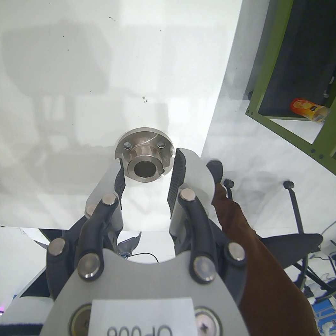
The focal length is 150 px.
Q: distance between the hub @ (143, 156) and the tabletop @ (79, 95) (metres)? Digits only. 0.066
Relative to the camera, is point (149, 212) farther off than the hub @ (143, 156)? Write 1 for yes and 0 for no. 1
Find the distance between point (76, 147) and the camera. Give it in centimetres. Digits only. 13.2
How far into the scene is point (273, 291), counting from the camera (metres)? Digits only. 0.511
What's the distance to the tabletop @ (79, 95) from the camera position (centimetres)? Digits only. 10.5
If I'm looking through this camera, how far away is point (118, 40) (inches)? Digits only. 3.5
